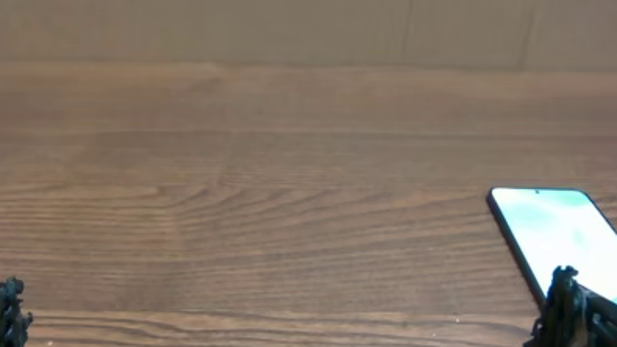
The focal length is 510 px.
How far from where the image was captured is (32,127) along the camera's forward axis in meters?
0.460

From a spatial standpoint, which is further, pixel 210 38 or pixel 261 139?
pixel 210 38

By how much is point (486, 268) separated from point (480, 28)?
0.360 meters

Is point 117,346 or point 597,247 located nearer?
point 117,346

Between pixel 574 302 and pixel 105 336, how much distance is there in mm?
257

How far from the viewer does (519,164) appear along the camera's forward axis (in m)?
0.456

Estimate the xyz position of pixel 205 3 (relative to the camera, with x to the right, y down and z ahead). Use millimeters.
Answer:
(-120, -197, 571)

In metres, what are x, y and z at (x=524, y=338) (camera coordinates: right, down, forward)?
(0.122, 0.093, 0.307)

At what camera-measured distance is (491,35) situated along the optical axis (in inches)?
24.24

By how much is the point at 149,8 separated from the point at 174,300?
38.8 cm

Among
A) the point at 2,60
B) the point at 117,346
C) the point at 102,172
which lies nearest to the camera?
the point at 117,346

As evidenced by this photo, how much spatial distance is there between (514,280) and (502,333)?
46 millimetres

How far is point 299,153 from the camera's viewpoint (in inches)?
17.74

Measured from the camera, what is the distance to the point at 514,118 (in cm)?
52.4

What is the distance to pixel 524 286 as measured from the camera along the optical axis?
1.113ft

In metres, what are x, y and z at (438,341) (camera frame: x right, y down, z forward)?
(0.072, 0.094, 0.301)

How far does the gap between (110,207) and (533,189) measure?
326mm

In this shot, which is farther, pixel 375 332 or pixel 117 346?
pixel 375 332

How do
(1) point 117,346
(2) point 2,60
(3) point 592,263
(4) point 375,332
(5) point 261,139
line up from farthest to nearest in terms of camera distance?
(2) point 2,60
(5) point 261,139
(3) point 592,263
(4) point 375,332
(1) point 117,346

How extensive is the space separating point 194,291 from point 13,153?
0.234 m

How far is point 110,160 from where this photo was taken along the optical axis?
424 mm

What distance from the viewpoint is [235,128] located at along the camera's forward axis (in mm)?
478

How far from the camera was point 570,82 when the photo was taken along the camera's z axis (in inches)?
23.74
